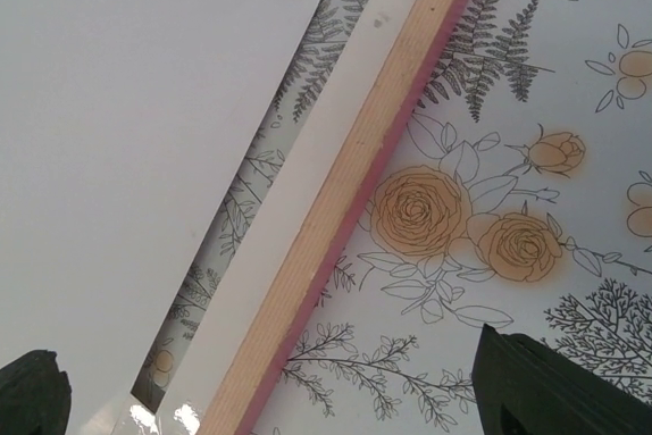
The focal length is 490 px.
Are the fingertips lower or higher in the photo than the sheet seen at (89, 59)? Lower
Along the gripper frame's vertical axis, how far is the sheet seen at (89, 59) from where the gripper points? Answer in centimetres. 2.3 up
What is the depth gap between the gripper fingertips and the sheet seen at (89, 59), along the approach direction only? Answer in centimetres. 23.7
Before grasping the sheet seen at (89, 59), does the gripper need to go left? Yep
